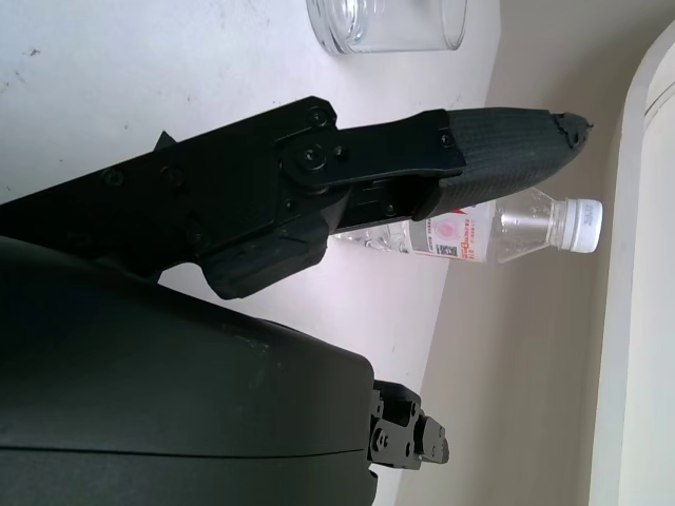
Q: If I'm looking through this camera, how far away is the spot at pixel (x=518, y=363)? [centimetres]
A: About 60.4 centimetres
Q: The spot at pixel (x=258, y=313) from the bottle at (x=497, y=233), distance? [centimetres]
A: About 14.6 centimetres
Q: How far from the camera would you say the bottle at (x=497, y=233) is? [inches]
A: About 9.4 inches
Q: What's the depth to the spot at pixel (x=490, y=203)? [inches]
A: About 9.3 inches
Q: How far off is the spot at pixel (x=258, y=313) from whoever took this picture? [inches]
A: About 9.6 inches
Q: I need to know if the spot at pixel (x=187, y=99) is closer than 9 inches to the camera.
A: Yes
